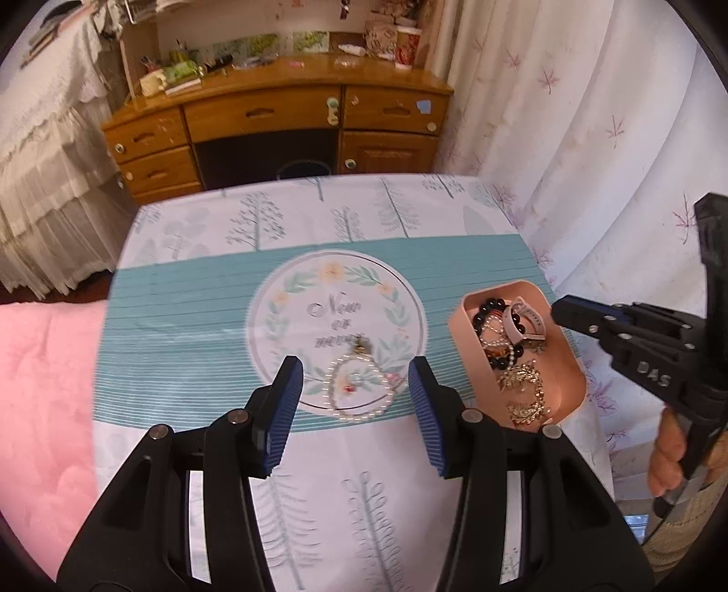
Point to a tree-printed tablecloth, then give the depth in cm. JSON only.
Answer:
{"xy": [291, 223], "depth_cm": 38.9}

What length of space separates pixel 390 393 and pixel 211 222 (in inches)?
13.85

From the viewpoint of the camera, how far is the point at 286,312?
12.35 inches

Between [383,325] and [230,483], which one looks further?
[383,325]

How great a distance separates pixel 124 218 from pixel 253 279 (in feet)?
3.45

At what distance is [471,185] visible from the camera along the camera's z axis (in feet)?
1.61

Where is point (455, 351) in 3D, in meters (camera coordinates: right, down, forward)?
(0.113, 0.075, 0.303)

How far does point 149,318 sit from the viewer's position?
28.7cm

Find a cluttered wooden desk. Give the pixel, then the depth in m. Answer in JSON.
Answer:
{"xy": [273, 114], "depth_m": 0.708}

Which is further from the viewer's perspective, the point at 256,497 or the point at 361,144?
the point at 361,144

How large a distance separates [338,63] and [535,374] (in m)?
1.08

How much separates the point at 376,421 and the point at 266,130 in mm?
854

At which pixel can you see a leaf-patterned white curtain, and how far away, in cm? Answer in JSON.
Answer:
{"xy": [569, 137], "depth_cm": 36.0}

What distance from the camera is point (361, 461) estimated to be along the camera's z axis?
0.23 metres

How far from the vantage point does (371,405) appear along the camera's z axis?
0.26 m

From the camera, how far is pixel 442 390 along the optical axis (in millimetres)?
94

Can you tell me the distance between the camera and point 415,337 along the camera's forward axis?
0.31 meters

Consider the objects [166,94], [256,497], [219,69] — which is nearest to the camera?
[256,497]

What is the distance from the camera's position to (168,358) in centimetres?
26.4

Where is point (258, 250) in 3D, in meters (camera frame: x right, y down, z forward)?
(-0.132, -0.048, 0.358)
